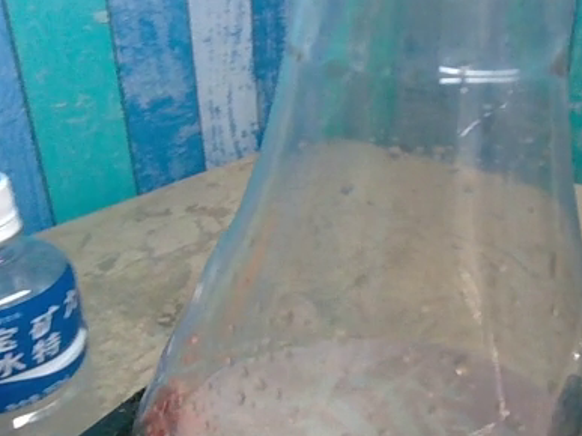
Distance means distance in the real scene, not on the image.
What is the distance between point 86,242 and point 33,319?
0.312 m

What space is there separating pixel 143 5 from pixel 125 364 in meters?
0.382

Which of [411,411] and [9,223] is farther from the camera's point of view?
[9,223]

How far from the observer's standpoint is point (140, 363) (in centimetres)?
38.8

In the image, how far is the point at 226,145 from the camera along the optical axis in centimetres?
73.8

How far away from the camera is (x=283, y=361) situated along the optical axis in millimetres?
69

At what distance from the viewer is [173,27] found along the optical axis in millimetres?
641

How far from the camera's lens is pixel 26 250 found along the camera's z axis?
256mm

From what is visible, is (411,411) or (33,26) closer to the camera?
(411,411)

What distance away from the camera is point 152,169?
0.664m

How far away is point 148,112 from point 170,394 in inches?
23.60

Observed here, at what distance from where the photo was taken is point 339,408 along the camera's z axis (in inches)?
2.56

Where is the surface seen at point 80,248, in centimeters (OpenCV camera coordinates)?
(-18.0, 2.6, 53.2)

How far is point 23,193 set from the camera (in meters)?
0.564

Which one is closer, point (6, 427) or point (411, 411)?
point (411, 411)

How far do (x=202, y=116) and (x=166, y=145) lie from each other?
0.193 ft

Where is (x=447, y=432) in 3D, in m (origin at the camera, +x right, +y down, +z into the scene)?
(0.017, 0.023, 0.062)
